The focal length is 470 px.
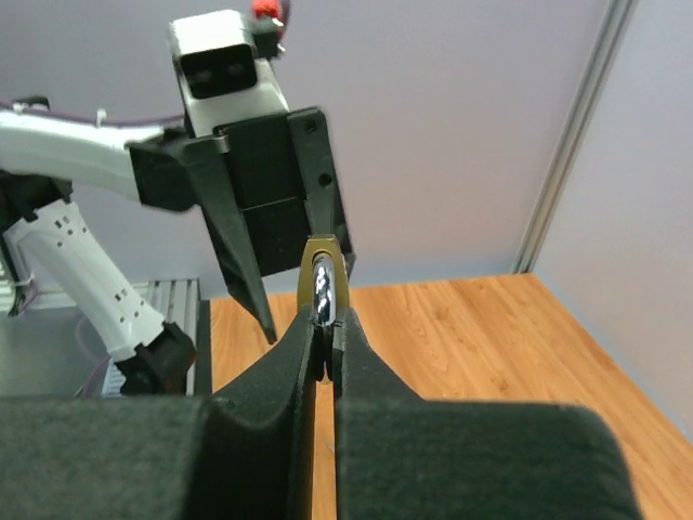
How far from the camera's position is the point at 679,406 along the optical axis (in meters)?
0.728

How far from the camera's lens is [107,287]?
0.544m

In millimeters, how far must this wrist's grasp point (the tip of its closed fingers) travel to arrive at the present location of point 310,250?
25

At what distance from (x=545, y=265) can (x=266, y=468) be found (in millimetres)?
1071

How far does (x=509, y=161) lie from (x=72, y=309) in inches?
33.74

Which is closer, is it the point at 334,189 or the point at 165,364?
the point at 334,189

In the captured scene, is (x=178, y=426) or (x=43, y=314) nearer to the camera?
(x=178, y=426)

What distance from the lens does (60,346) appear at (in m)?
0.743

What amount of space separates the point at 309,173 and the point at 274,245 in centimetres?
5.4

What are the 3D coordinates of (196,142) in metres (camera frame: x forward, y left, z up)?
(0.257, 0.083, 0.065)

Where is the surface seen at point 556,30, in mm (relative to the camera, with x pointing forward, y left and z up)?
(791, -361, 395)

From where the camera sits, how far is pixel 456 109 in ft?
2.729

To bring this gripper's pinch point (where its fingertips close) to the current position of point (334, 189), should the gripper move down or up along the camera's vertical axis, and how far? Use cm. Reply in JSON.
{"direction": "up", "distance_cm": 6.0}

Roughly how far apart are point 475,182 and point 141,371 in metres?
0.690

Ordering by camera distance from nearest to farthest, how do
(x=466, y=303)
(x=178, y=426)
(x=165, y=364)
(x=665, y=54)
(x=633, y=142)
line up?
(x=178, y=426) < (x=165, y=364) < (x=665, y=54) < (x=633, y=142) < (x=466, y=303)

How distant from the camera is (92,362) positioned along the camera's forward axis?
28.42 inches

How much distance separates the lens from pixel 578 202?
917mm

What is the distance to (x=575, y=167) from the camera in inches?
36.23

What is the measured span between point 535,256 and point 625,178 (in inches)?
11.19

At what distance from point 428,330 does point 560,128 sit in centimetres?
47.4

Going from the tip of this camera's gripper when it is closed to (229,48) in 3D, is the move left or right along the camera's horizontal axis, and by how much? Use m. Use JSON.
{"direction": "left", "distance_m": 0.057}

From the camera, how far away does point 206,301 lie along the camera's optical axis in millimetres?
875

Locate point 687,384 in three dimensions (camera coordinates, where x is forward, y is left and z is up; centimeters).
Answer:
(71.2, -52.8, -19.2)

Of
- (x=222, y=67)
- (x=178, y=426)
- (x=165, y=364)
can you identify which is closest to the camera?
(x=178, y=426)

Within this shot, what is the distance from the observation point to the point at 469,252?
1.029m

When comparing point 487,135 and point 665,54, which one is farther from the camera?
point 487,135

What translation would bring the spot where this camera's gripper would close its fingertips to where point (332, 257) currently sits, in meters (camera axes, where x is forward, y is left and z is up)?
(0.007, 0.000, 0.019)
